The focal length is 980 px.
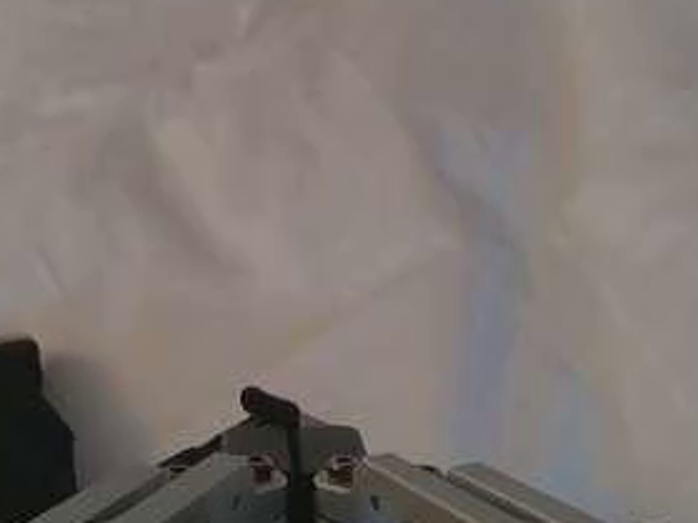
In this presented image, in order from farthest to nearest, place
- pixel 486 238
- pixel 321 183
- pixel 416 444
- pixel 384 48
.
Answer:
pixel 384 48
pixel 321 183
pixel 486 238
pixel 416 444

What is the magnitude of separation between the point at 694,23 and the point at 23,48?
0.378 meters

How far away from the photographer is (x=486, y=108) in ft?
1.191

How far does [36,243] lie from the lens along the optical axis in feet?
1.303

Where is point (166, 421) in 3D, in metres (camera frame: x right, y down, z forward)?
(-0.059, 0.052, 0.314)

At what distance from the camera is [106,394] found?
0.330m

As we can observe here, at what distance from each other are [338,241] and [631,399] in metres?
0.115

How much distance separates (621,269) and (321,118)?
0.457 ft

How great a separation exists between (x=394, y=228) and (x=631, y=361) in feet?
0.311

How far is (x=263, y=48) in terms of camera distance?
0.434m

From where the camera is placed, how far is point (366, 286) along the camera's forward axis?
0.325 m

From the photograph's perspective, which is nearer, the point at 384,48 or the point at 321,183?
the point at 321,183

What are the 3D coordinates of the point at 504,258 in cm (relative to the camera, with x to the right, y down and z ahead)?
(4.8, -0.1, 31.4)

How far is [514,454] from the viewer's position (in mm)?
268

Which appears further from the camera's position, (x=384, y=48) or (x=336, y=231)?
(x=384, y=48)

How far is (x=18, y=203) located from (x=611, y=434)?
28.3 cm

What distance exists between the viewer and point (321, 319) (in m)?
0.322

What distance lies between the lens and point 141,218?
1.252 ft

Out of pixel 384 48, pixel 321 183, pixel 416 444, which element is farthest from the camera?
pixel 384 48

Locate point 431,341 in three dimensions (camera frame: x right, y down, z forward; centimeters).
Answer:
(2.4, 2.4, 30.2)

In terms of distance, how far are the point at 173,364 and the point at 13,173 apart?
0.179 metres

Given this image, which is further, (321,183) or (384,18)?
(384,18)

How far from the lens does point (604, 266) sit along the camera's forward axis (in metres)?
0.299
